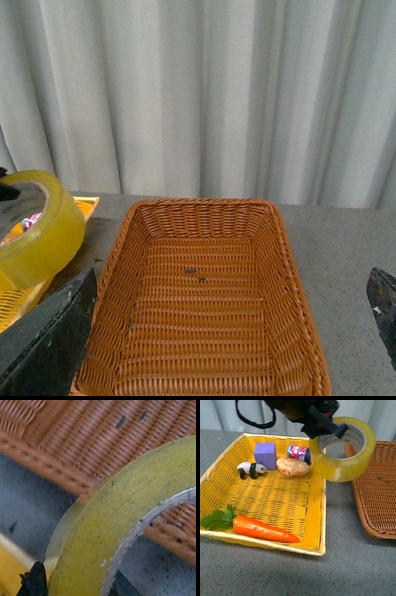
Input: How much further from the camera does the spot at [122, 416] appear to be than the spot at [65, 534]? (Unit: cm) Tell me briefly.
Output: Close to 25.0 centimetres.
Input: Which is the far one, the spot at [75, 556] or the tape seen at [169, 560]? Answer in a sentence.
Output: The tape seen at [169, 560] is further.
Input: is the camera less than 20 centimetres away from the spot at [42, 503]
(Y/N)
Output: N
